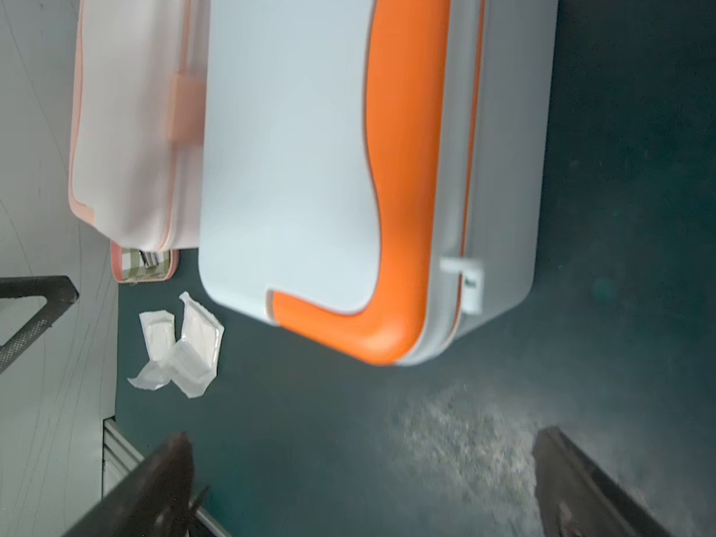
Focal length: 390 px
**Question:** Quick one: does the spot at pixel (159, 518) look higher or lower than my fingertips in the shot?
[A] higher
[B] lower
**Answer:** B

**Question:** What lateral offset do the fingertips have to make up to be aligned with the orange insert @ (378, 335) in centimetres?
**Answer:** Right 0.8cm.

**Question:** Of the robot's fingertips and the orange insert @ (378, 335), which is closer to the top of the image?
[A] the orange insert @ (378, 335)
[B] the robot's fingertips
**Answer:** A

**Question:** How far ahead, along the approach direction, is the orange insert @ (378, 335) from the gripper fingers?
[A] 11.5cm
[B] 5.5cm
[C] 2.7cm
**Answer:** B

